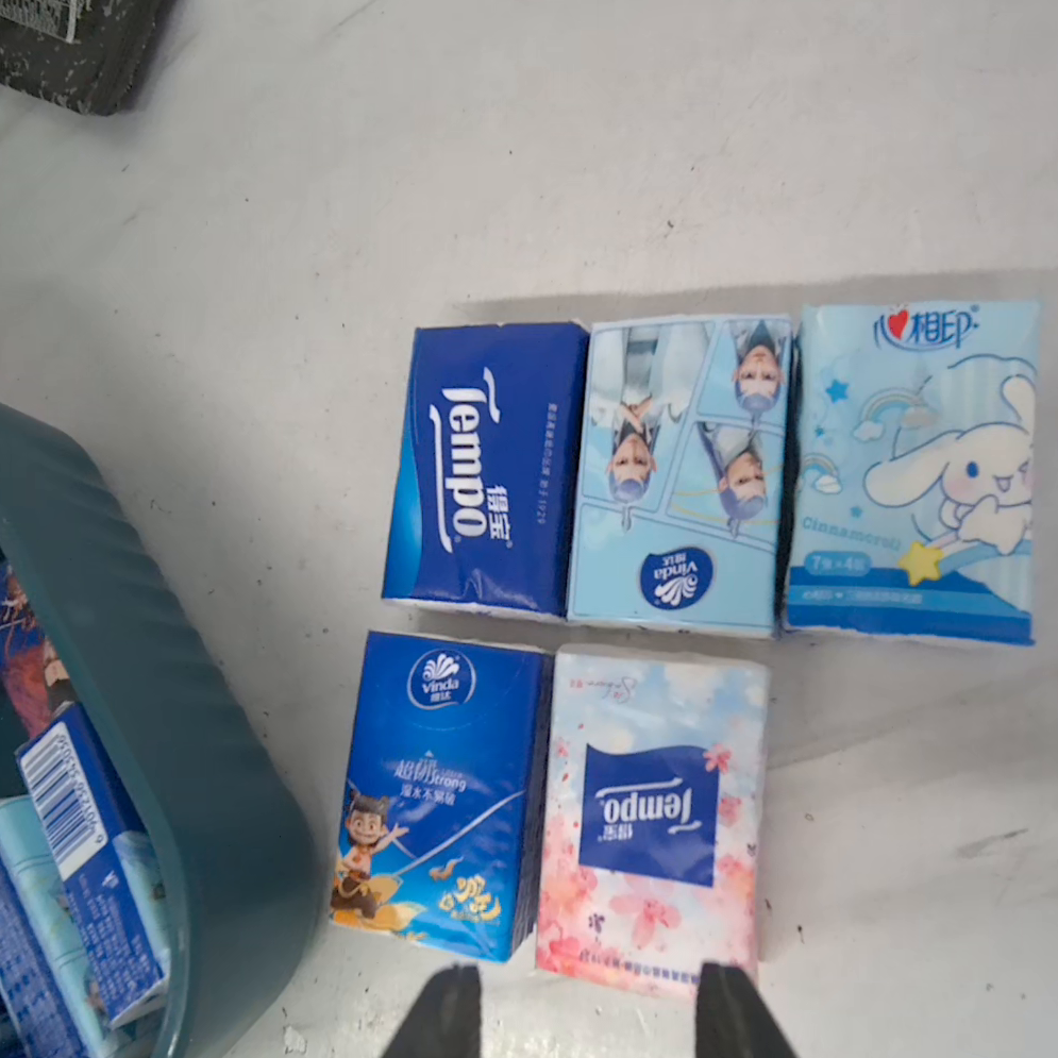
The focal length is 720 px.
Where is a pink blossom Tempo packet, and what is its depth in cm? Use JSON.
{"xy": [653, 788], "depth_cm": 17.0}
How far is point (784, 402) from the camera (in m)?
0.171
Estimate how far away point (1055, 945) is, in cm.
16.5
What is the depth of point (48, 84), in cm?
28.9
